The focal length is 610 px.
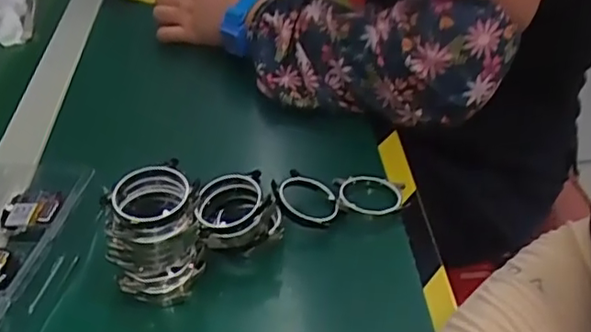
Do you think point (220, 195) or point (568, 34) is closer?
point (220, 195)

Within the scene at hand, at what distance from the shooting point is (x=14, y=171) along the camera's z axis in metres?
0.47

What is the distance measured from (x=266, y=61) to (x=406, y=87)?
0.13 meters

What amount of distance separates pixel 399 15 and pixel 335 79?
77mm

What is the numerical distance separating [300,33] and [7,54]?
0.35 m

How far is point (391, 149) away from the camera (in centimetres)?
50.7

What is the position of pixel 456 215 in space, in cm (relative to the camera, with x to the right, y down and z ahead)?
(19.4, 5.9, 73.1)

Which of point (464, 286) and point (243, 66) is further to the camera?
point (464, 286)

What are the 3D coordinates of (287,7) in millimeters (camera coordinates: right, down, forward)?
(-7, -146, 558)

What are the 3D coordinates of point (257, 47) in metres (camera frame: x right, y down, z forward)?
(-0.036, -0.111, 0.566)

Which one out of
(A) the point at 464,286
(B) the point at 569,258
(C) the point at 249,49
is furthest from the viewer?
(A) the point at 464,286

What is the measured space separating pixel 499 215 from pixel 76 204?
1.670 feet

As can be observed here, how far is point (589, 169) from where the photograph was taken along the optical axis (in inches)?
62.31

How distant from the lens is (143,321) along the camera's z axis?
0.42 meters

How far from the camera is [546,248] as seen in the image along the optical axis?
0.33 meters

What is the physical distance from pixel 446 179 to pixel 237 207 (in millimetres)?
330

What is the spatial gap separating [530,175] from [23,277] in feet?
1.85

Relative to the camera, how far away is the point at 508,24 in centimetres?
48.0

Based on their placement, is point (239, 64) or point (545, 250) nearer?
point (545, 250)

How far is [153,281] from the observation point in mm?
378

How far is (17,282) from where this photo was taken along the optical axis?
399 millimetres

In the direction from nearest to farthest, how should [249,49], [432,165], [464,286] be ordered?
1. [249,49]
2. [432,165]
3. [464,286]

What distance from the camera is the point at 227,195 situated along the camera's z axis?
42.3 cm
